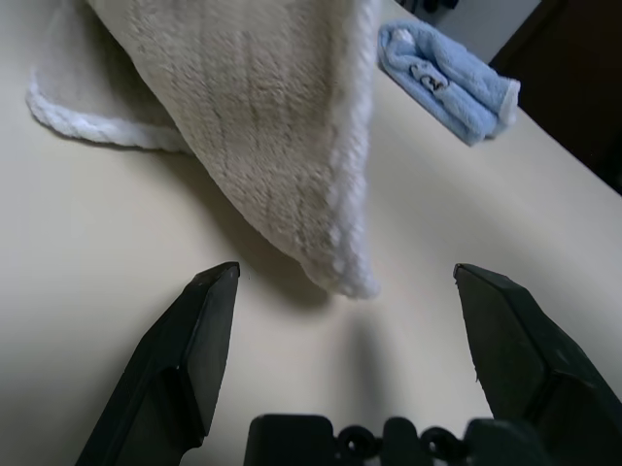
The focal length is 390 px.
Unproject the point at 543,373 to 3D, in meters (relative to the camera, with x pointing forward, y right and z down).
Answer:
(0.073, 0.045, 0.026)

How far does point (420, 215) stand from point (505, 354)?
0.15 meters

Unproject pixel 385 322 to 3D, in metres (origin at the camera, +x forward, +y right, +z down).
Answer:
(0.159, 0.032, 0.034)

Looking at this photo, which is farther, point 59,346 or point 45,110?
point 45,110

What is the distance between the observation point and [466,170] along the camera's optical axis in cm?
31.8

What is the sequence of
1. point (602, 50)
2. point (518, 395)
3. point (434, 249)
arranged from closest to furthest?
point (518, 395)
point (434, 249)
point (602, 50)

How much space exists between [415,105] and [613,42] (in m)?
1.66

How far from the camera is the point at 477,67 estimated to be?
1.141 feet

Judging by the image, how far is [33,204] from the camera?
0.378 feet

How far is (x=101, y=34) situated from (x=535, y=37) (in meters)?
2.03

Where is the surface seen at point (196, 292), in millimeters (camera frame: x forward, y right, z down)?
(93, -27, 13)

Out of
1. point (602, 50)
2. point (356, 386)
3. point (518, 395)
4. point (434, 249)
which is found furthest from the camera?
point (602, 50)

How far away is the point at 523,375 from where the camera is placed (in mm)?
80

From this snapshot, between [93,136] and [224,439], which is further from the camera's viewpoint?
[93,136]

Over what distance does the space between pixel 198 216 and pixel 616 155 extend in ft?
5.86

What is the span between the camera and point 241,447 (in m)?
0.10

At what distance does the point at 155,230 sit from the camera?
0.13m

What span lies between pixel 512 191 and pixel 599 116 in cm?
155.4

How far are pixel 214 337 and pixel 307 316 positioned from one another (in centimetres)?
5.2

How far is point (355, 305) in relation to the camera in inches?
6.16

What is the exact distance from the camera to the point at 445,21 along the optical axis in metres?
1.98

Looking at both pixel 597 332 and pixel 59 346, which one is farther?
pixel 597 332

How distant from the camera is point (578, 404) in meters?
0.07
